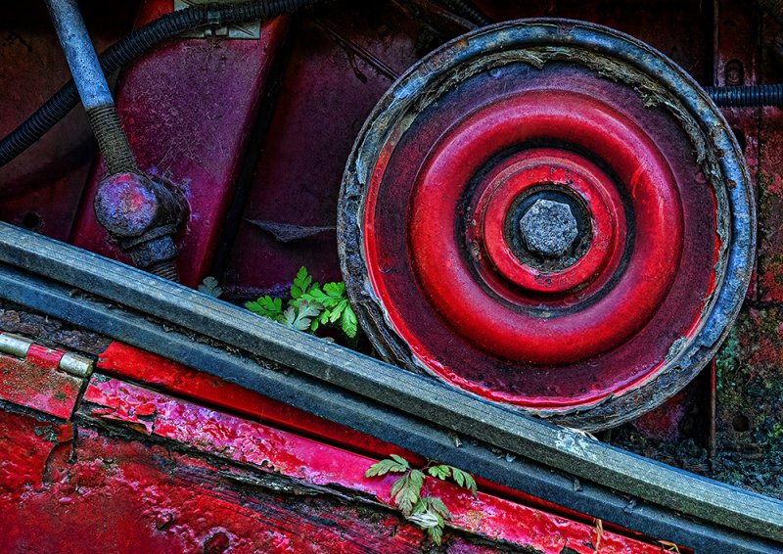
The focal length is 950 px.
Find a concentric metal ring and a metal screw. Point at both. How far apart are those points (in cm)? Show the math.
Concentric metal ring: pixel (577, 153), depth ≈ 25.3 cm
Metal screw: pixel (549, 227), depth ≈ 24.6 cm
Gap in the image plane ≈ 2.2 cm
Depth gap = 25.3 - 24.6 = 0.7 cm
Total distance = √(gap in the image plane² + depth gap²) = √(2.2² + 0.7²) = 2.3 cm
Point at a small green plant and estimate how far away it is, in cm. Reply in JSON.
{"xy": [309, 306], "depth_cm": 27.1}
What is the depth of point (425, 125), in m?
0.253
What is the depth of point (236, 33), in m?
0.281
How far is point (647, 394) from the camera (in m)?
0.250
